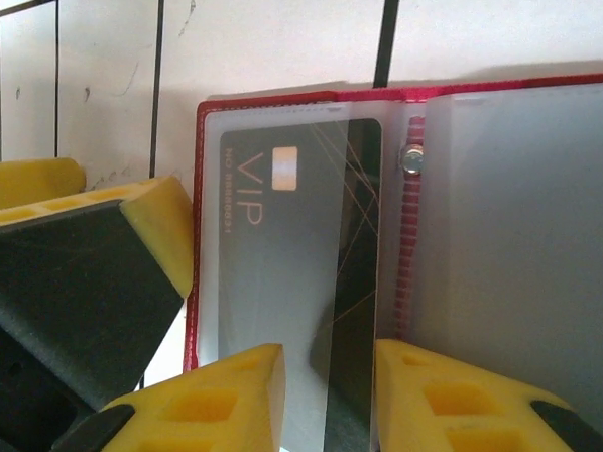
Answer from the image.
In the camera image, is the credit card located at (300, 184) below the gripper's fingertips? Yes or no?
no
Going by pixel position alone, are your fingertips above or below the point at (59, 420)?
above
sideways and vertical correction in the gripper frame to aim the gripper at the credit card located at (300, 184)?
0.7cm to the left, 3.4cm up
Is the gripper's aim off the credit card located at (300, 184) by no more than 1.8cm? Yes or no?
no
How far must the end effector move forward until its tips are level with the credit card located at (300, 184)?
2.7cm
